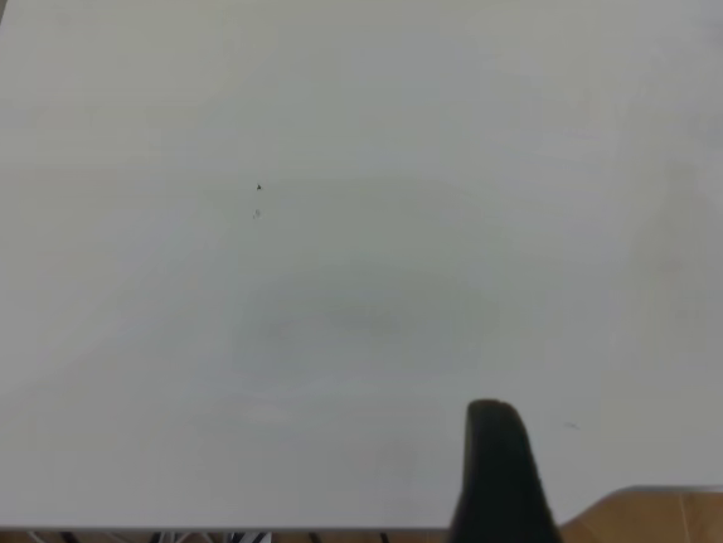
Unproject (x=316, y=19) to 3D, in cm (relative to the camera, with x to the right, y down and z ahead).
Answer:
(-3.5, -20.0, 61.6)

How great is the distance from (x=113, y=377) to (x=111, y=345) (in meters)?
0.02

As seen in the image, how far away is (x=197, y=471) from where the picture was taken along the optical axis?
18.14 inches

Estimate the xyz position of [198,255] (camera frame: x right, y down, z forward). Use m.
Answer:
(-0.110, -0.011, 0.524)

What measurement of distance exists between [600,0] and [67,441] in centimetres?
51.1

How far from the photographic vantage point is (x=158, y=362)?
0.49 meters

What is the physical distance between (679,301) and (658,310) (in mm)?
16

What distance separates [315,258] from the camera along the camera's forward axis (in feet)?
1.71

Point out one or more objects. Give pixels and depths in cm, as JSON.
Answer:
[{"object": "worktop", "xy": [333, 284], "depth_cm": 51.4}]

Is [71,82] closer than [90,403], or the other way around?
[90,403]

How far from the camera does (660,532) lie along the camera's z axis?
4.332ft

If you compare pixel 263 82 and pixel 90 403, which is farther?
pixel 263 82

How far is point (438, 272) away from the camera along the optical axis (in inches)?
20.36

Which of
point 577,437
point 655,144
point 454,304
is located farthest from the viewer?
point 655,144

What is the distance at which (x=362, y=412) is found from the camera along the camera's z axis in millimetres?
475

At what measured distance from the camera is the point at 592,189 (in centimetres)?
54.5

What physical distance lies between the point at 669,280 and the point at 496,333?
123mm

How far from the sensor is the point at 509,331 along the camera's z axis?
1.634 ft
